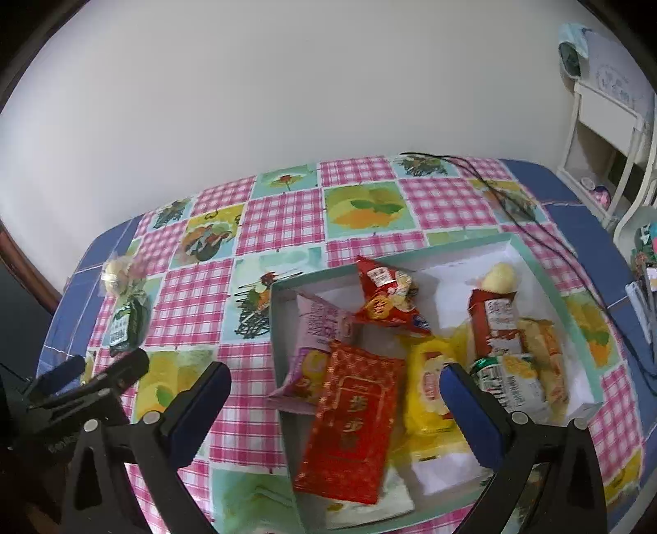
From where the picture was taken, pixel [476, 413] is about 7.2 centimetres away.
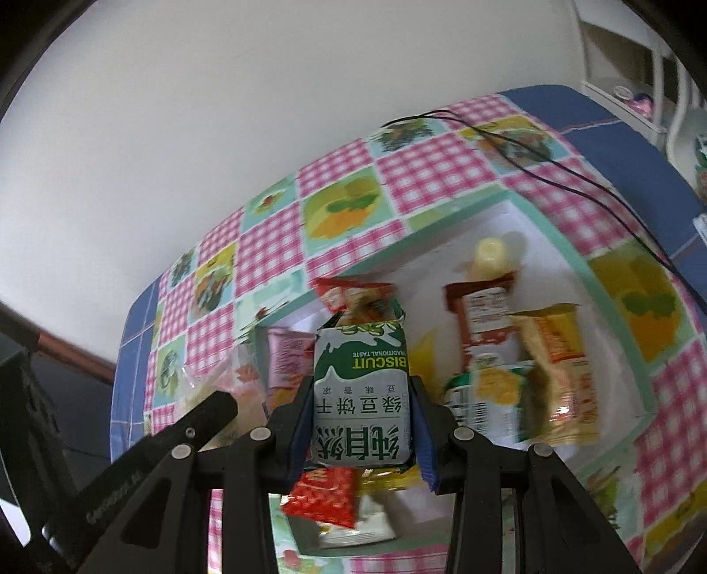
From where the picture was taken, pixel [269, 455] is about 7.1 centimetres away.
